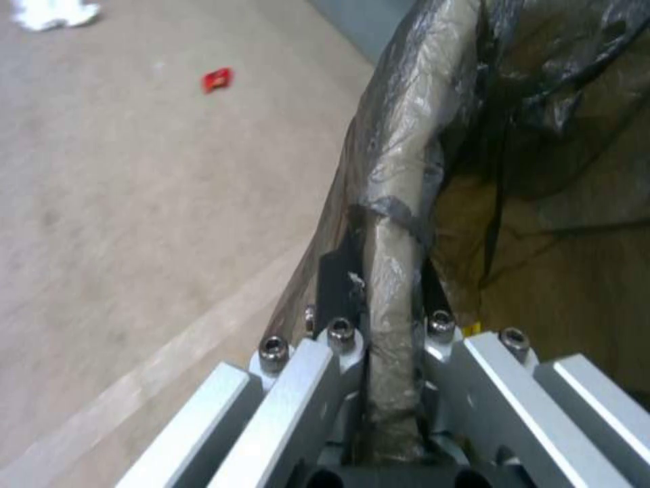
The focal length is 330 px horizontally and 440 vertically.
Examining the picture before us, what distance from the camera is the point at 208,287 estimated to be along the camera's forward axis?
0.529 m

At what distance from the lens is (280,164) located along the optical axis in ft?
2.214

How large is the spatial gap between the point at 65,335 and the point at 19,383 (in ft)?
0.209

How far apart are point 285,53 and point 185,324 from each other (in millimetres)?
605

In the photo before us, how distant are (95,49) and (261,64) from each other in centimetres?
39.2

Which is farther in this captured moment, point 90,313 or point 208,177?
point 208,177

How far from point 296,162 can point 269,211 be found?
0.390ft

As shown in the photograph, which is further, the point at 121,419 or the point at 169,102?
the point at 169,102

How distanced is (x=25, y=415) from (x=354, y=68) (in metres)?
0.816

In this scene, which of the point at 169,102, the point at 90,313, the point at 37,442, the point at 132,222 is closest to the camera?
the point at 37,442

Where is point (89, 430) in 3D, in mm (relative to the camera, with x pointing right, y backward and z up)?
(-299, -422, -175)

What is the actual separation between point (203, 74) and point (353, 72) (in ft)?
1.212

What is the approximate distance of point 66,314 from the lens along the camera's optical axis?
49.3 cm

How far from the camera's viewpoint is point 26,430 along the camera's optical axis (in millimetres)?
417

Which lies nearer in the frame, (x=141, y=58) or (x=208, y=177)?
(x=208, y=177)

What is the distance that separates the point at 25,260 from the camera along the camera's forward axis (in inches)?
20.87

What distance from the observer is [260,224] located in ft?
1.949

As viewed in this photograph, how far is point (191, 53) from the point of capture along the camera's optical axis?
82.5 centimetres

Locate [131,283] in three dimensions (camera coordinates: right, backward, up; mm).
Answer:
(-304, -525, -42)

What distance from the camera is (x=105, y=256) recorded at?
545 mm

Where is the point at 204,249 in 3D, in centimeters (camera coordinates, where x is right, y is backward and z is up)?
(-19.8, -55.5, -0.1)

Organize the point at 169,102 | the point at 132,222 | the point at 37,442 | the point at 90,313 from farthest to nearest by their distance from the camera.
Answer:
1. the point at 169,102
2. the point at 132,222
3. the point at 90,313
4. the point at 37,442

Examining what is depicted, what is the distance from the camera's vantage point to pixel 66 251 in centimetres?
54.5
